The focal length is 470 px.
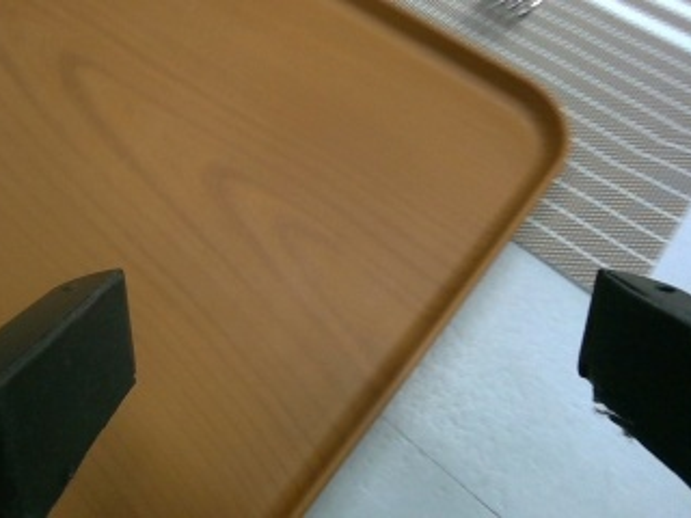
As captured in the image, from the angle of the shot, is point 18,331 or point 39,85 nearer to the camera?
point 18,331

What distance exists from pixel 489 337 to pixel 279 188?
10.0 centimetres

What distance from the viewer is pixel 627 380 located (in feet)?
0.282

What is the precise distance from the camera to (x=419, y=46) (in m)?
0.227

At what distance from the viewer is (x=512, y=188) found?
20.2 centimetres

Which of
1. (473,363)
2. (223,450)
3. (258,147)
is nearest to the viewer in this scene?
(223,450)

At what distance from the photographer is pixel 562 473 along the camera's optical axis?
16.2 cm

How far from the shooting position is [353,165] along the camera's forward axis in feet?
0.656

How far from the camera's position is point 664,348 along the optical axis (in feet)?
0.258

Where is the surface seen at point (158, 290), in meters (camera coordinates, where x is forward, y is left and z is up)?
(0.172, 0.070, -0.012)

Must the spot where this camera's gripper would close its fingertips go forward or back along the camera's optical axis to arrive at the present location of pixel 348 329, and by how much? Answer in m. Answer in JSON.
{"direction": "forward", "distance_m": 0.059}

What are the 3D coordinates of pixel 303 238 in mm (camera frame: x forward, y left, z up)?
(185, 17, 8)

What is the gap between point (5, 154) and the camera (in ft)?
0.624

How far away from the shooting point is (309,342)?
0.169 meters

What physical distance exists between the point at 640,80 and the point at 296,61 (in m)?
0.167

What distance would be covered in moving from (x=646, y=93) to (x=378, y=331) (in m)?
0.180

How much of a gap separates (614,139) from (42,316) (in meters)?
0.236

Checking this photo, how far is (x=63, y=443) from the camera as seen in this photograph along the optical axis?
0.067m

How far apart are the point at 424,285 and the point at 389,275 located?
1.4 centimetres

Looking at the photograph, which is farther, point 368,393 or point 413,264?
point 413,264

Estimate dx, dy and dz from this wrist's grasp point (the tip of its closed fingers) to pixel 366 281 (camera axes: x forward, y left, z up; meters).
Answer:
(0.067, -0.007, -0.002)

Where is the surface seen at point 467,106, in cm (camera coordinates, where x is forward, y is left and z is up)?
(21.7, -5.5, 6.9)

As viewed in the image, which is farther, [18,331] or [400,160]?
[400,160]

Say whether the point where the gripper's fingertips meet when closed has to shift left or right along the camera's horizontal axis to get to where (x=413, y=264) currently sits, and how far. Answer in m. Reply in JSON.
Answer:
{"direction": "right", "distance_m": 0.025}

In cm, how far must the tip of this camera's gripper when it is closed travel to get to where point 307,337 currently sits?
6.3

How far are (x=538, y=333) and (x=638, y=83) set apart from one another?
0.471 ft

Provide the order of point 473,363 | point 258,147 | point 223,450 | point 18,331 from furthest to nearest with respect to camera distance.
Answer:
point 258,147 → point 473,363 → point 223,450 → point 18,331
